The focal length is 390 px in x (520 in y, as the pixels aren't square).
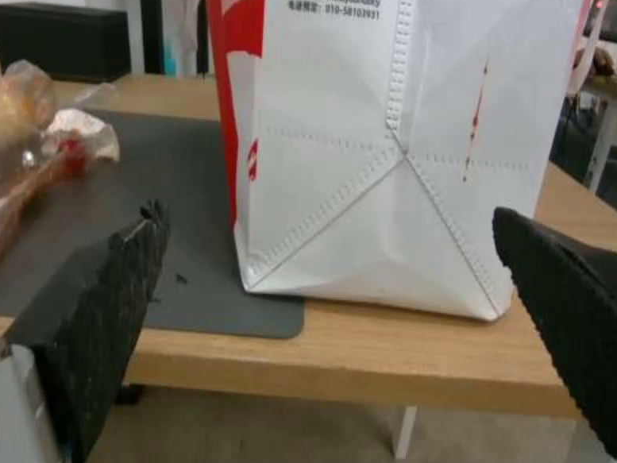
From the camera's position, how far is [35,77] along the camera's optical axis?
47.5cm

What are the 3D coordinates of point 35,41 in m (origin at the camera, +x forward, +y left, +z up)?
(0.702, 0.510, 0.266)

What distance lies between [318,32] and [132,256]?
7.16 inches

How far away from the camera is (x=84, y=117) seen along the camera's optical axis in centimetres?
46.5

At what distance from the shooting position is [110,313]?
0.316 feet

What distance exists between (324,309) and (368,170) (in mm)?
95

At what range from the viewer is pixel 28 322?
0.080 m

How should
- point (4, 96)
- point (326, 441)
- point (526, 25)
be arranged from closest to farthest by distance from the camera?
1. point (526, 25)
2. point (4, 96)
3. point (326, 441)

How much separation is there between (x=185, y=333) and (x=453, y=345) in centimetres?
19.7

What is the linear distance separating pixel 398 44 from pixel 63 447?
22.8cm

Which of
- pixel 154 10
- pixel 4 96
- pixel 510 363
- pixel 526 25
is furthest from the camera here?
pixel 154 10

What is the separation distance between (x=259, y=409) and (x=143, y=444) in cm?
33.7

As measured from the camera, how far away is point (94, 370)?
0.088 metres

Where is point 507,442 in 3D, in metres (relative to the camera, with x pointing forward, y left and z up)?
(1.226, -0.618, -0.494)

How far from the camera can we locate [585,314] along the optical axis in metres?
0.087

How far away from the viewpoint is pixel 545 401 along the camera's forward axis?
275mm

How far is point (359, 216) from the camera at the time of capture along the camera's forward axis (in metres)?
0.274

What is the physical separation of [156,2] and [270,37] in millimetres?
820

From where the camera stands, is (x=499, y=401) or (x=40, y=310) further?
(x=499, y=401)

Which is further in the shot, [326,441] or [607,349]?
[326,441]

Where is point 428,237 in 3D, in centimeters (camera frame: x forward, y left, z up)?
(27.4, -8.4, -0.3)

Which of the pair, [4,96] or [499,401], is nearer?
[499,401]

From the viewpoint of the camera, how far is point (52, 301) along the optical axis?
85 millimetres
